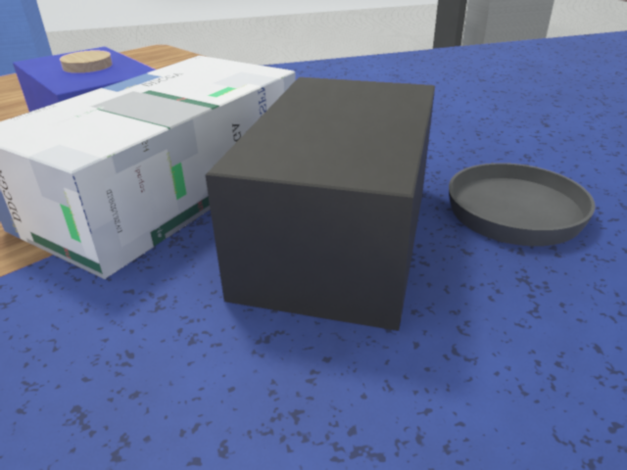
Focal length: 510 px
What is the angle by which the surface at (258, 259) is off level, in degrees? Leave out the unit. 90
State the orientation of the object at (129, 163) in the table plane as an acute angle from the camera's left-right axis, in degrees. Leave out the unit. 58
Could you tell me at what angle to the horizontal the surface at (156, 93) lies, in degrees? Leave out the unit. 0
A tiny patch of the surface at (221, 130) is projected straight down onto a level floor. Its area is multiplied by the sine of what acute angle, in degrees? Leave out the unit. 0
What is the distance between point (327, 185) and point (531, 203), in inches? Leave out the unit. 6.8
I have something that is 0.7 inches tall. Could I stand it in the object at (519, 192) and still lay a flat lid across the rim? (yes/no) no
